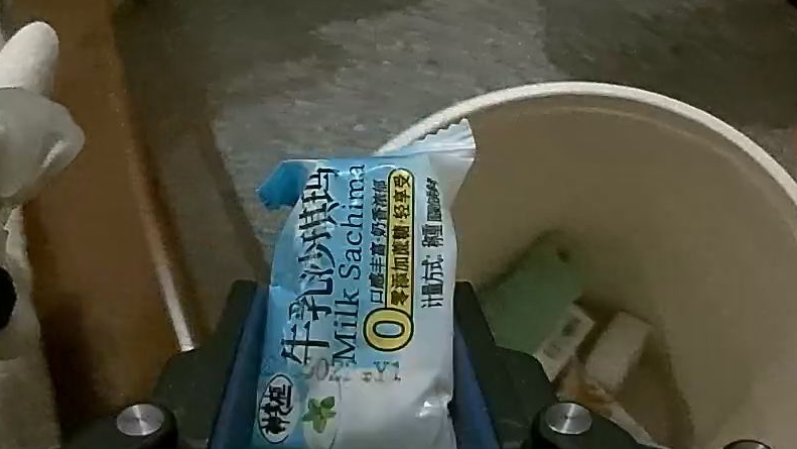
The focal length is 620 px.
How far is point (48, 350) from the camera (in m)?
0.20
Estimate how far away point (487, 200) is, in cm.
36.8
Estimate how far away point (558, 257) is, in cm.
40.3
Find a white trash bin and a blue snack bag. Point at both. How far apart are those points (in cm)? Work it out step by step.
White trash bin: at (689, 231), depth ≈ 33.2 cm
Blue snack bag: at (354, 386), depth ≈ 9.8 cm
Gap across the image ≈ 21.0 cm
Depth gap = 33.2 - 9.8 = 23.4 cm
Straight-line distance = √(gap across the image² + depth gap²) = √(21.0² + 23.4²) = 31.4 cm
